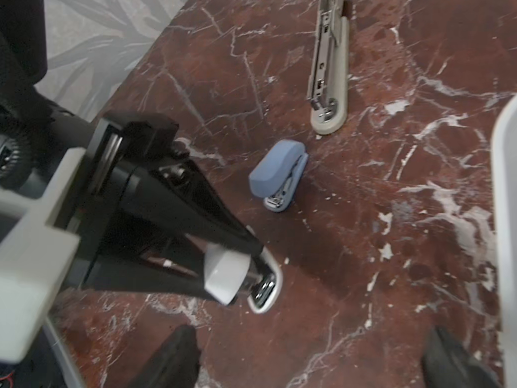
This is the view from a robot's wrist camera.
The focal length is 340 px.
Looking at this wrist camera image, in which direction, left or right, would the long stapler seen at (x=327, y=53) have to be shifted to sit in line with the gripper?
A. left
B. right
A.

So in this frame, is the gripper off to the left or the right of the blue stapler seen at (x=277, y=175)?
A. left
B. right
B.

Considering only the image's vertical axis, to reach the blue stapler seen at (x=277, y=175), which way does the long stapler seen at (x=327, y=53) need to move?
A. up
B. down
B.

